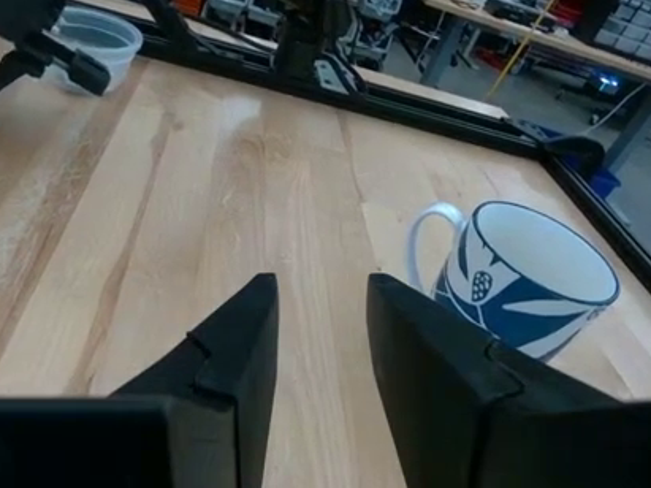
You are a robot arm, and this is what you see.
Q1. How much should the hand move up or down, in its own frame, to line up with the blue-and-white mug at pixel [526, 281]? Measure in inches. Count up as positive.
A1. -2.8

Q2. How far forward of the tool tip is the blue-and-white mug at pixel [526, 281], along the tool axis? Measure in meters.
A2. 0.130

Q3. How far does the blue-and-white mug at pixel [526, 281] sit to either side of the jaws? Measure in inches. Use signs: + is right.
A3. 4.6

